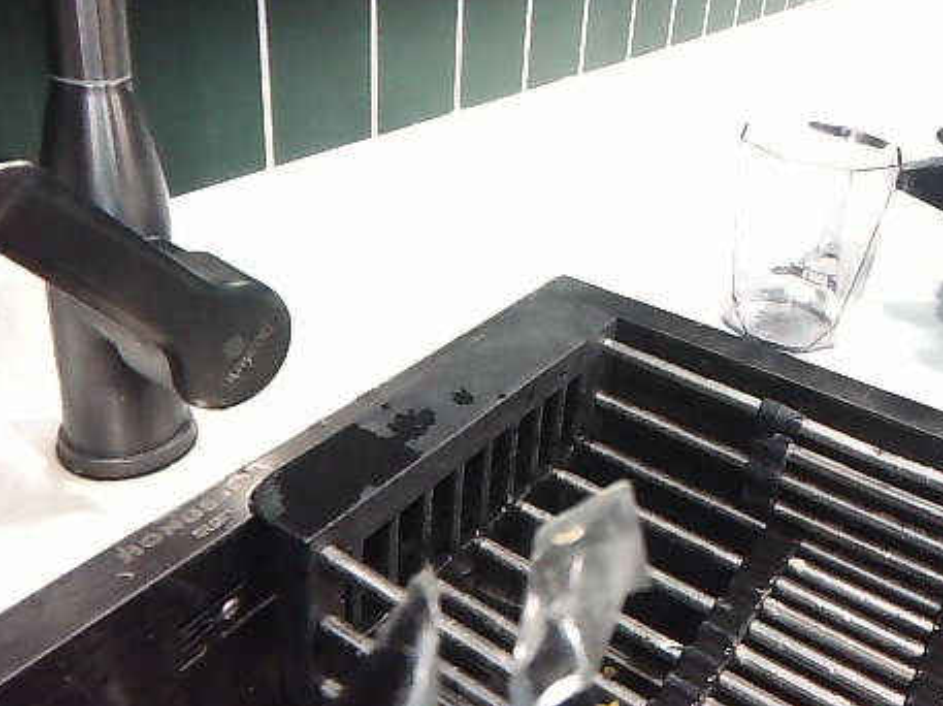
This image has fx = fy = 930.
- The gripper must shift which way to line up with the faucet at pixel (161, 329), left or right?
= left
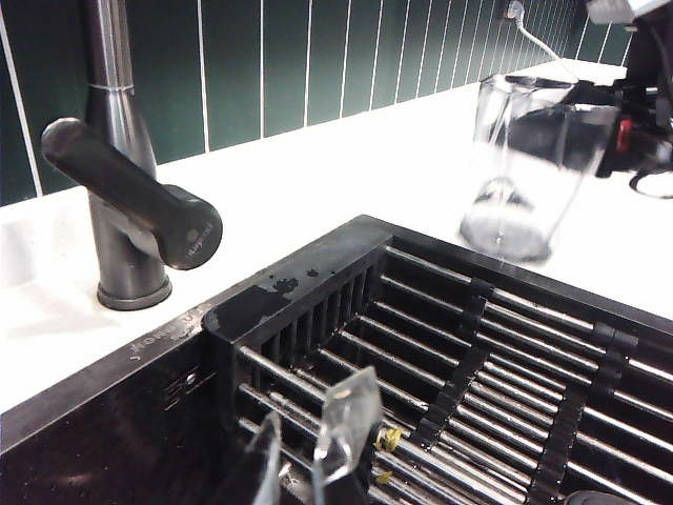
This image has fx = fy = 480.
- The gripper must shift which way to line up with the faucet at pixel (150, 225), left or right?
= left
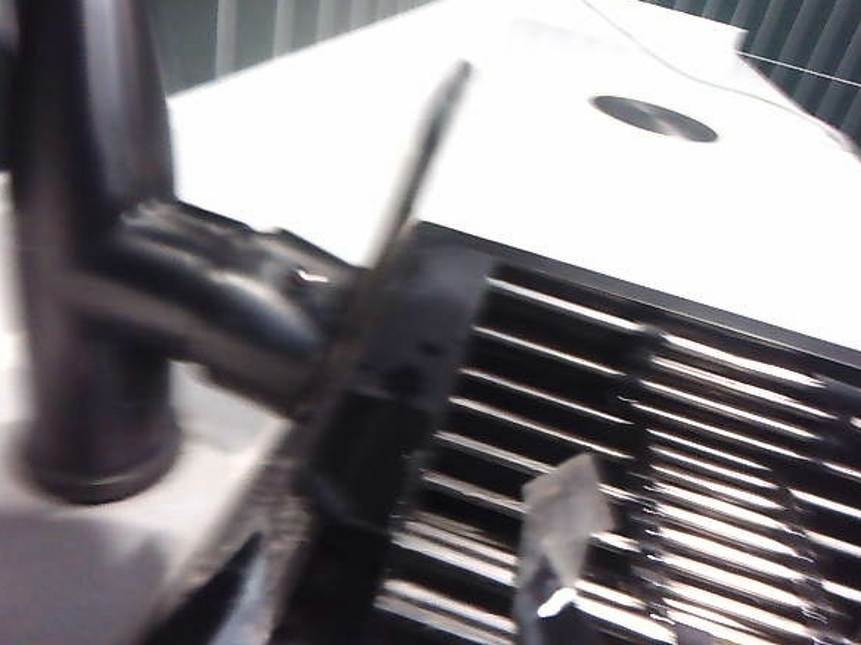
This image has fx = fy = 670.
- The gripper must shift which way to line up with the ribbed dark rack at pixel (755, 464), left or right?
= right
